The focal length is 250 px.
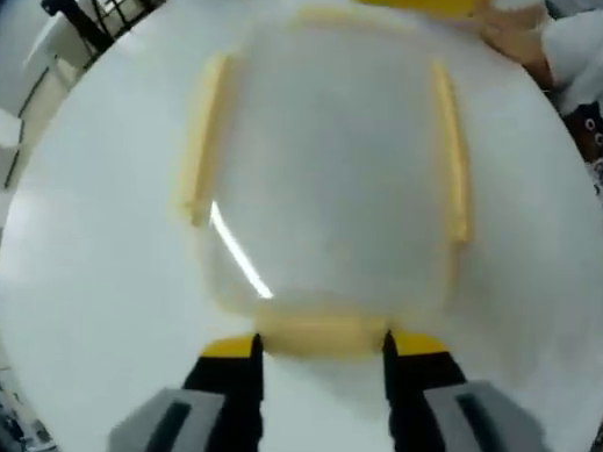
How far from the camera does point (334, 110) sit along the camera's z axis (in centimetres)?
13.1

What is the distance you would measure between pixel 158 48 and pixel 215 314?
239mm

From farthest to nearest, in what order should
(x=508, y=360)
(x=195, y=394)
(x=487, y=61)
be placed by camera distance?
1. (x=487, y=61)
2. (x=508, y=360)
3. (x=195, y=394)

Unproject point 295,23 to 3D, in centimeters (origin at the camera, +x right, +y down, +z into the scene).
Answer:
(-0.8, -15.7, 14.3)

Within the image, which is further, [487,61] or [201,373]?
[487,61]

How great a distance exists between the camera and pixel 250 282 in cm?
12.7

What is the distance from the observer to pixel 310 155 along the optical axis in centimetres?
13.0

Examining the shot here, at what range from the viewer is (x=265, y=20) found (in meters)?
0.147

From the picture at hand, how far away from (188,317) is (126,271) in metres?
0.061

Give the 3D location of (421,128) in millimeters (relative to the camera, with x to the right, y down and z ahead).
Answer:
(70, -58, 125)

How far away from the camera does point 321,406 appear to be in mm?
117

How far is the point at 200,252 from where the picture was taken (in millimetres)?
132

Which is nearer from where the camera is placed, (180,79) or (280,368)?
(280,368)

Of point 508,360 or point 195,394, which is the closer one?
point 195,394

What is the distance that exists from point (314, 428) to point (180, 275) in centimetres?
12.6

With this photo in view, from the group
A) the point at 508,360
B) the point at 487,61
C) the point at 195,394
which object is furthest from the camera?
the point at 487,61

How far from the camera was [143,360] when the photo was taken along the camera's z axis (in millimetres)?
132

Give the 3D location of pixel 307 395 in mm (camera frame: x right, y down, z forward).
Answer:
(1, 99, 119)

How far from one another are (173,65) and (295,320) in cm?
21.0

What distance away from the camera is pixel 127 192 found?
0.471ft

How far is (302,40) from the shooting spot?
0.458 ft

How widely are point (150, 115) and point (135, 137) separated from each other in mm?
20

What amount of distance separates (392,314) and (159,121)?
0.197 m
